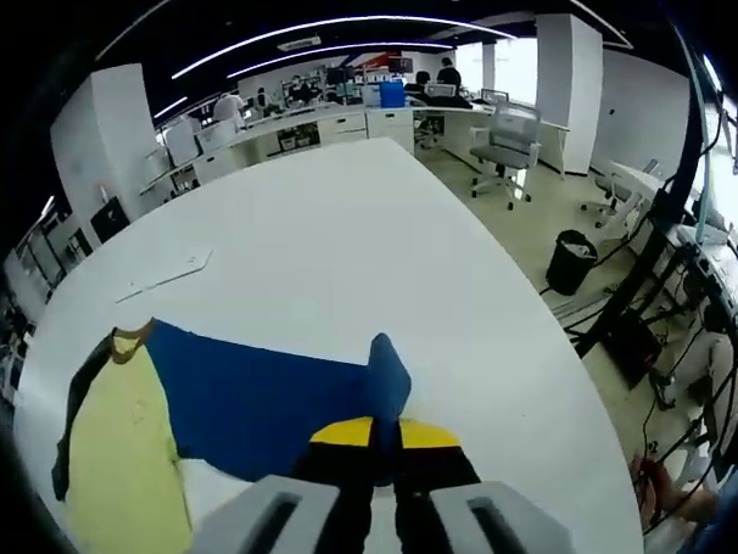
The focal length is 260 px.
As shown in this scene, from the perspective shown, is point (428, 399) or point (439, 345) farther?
point (439, 345)

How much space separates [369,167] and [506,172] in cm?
216.7

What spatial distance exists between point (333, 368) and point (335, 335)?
0.044m

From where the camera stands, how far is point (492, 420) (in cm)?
16.7

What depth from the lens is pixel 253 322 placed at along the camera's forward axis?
0.283 meters

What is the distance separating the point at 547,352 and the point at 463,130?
3.028 meters

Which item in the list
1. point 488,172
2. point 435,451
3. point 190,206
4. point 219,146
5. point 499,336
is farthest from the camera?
point 488,172

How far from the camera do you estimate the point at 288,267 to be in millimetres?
348

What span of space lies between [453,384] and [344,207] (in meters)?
0.354

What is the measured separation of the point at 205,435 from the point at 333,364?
0.480 ft

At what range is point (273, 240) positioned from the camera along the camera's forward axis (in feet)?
1.327

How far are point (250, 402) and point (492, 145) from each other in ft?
8.281

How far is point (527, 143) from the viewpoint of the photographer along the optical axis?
169.5 centimetres

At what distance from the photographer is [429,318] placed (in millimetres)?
256

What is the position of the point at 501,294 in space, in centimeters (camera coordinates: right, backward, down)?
(15.0, -26.5, 1.7)

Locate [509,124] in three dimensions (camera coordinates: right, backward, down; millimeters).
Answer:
(1238, -1770, -1413)

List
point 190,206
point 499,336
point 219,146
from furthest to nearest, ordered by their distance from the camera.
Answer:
point 219,146
point 190,206
point 499,336

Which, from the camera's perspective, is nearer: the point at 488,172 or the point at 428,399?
the point at 428,399

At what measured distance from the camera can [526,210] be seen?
6.037 ft

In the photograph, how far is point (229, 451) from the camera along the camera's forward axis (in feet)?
0.518

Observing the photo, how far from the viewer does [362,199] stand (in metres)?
0.467

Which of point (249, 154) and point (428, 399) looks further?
point (249, 154)

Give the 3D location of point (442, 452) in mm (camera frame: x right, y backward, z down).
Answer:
(26, -72, 61)
